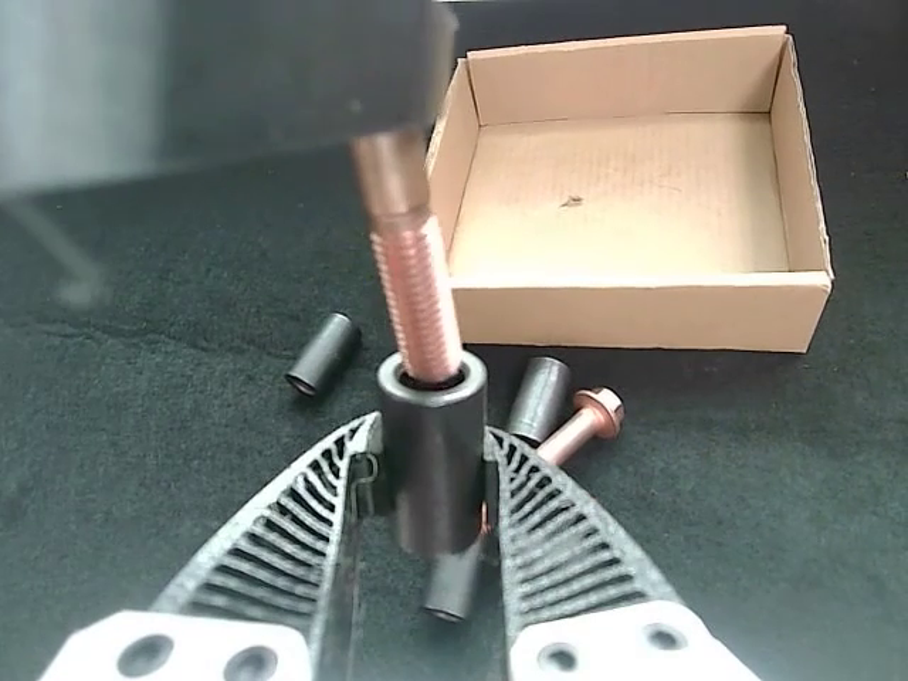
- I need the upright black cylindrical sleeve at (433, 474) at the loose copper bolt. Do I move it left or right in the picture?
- Right.
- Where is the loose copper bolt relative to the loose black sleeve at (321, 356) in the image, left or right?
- Right.
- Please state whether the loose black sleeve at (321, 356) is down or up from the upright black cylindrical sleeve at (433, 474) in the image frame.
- Up.
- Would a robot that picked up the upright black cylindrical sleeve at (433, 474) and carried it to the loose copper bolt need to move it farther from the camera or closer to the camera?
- Farther.
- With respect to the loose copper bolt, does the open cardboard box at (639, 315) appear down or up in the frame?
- Up.
